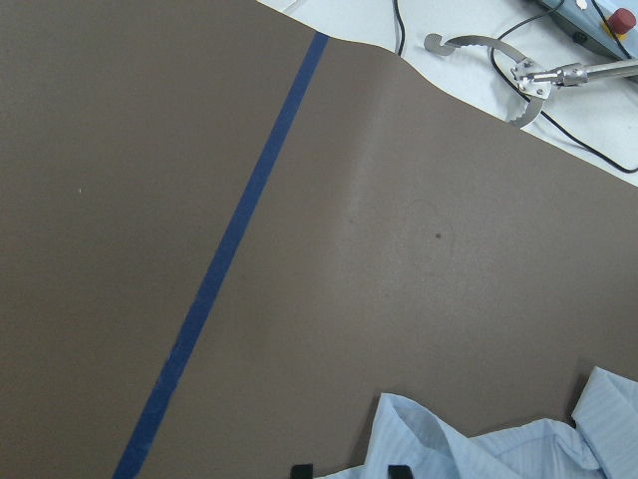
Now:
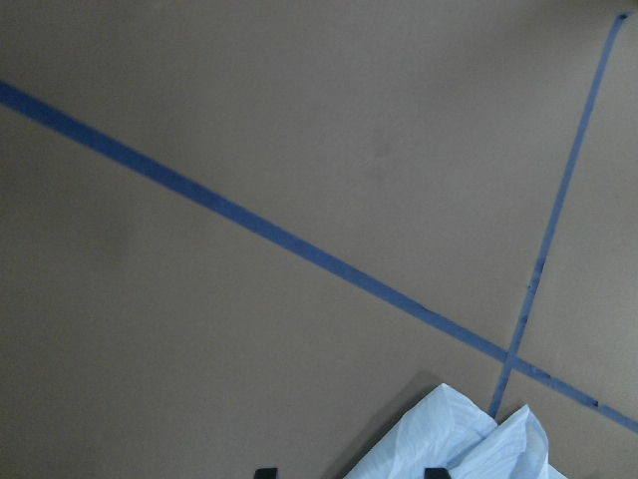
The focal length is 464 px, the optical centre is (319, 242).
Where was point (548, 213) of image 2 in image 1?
out of view
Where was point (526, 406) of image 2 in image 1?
out of view
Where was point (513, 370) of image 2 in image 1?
out of view
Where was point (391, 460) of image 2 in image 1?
out of view
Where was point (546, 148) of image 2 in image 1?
out of view
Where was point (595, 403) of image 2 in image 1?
out of view
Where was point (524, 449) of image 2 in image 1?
out of view
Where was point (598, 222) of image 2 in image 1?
out of view
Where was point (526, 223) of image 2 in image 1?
out of view
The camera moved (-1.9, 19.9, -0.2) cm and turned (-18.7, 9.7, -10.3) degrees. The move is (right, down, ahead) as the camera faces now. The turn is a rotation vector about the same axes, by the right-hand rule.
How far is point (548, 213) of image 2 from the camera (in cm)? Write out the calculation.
Same point in image 1: out of view, so can't triangulate
Depth by eye ≈ 36.9 cm
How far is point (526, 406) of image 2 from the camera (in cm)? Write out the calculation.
Same point in image 1: out of view, so can't triangulate
Depth by eye ≈ 35.7 cm
